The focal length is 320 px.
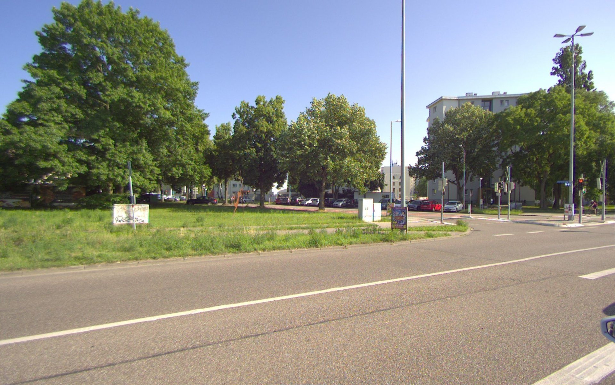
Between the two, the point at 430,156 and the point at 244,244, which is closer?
the point at 244,244

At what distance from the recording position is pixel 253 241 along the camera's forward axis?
9.75 m

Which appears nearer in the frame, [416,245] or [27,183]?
[416,245]

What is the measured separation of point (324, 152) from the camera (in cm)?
2930

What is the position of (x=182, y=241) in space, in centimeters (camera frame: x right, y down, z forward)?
(-373, 131, 921)

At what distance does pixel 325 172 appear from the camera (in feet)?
113

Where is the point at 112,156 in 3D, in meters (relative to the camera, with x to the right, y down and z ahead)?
(-17.94, -3.32, 28.61)

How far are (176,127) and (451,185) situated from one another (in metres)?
57.6

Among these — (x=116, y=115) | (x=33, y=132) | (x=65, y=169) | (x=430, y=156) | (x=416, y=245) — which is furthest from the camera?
(x=430, y=156)

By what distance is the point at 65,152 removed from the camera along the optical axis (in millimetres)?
28065

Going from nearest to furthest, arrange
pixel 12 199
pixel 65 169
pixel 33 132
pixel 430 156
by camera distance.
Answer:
pixel 33 132, pixel 65 169, pixel 12 199, pixel 430 156

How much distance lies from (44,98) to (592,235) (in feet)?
134

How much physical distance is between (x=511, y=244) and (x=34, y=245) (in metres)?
13.7

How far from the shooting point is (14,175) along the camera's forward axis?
30.3 meters

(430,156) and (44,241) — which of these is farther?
(430,156)

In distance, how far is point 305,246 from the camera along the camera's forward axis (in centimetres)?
959

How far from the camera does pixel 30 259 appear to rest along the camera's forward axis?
22.4 feet

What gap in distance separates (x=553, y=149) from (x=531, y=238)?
4233 centimetres

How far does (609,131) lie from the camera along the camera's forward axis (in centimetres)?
4190

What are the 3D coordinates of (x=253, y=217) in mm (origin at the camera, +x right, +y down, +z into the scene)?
(-3687, 1439, 20764)

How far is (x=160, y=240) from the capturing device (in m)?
9.16

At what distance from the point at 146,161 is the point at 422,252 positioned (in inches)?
1163

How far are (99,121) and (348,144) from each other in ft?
75.3
